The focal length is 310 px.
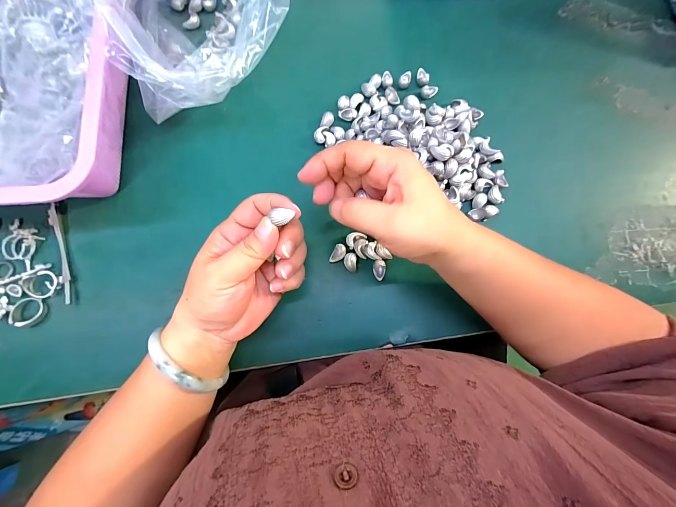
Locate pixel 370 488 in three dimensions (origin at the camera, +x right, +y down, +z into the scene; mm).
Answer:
(16, 121, 158)

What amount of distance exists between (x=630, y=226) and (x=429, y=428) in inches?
12.64

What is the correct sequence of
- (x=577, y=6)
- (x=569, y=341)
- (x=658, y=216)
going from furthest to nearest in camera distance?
1. (x=577, y=6)
2. (x=658, y=216)
3. (x=569, y=341)

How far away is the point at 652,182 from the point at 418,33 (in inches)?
11.93

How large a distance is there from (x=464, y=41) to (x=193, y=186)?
0.348m

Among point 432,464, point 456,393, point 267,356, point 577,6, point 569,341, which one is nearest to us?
point 432,464

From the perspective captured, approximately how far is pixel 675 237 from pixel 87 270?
59.8 cm

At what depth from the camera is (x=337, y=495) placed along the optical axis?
0.509 feet

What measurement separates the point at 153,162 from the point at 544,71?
44.6cm

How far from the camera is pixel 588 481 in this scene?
13.9cm

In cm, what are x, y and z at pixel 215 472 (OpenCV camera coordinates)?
(-6.9, 12.4, 17.4)

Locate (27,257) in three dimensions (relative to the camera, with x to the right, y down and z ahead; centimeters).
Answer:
(-30.0, 0.4, 29.7)

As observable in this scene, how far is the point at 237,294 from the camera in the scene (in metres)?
0.210

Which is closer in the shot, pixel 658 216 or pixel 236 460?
pixel 236 460

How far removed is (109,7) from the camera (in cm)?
25.2

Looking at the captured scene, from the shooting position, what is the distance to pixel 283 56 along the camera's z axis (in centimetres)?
34.4

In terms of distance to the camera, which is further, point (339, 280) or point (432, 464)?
point (339, 280)

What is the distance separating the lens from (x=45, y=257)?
0.299m

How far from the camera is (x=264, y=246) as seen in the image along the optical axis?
0.213 meters

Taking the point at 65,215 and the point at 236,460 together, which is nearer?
the point at 236,460

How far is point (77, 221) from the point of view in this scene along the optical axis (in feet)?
1.014

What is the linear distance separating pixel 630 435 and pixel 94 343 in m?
0.413

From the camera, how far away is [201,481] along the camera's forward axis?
0.568 feet
